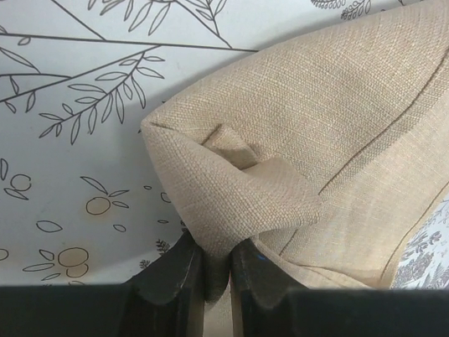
Determine if the end effector, advanced 5 cm along its pointing direction, would still be short of the beige woven napkin at (317, 148). Reply YES or NO.
Answer: NO
Check whether the end effector's approach axis comes within 2.2 cm of the beige woven napkin at (317, 148). Reply YES or NO.
Answer: NO
